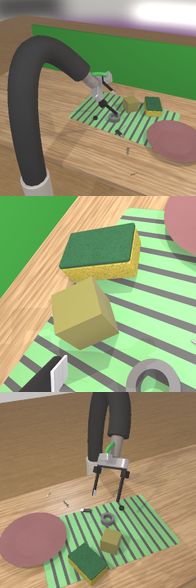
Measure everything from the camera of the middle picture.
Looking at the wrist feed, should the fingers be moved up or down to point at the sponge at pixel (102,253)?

Up

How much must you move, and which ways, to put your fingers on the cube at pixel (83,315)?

Left: 6.2cm, then up: 1.3cm, then forward: 9.5cm

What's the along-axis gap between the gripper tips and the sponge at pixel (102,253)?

Approximately 16.4cm

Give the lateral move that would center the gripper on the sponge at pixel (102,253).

Left: 5.1cm

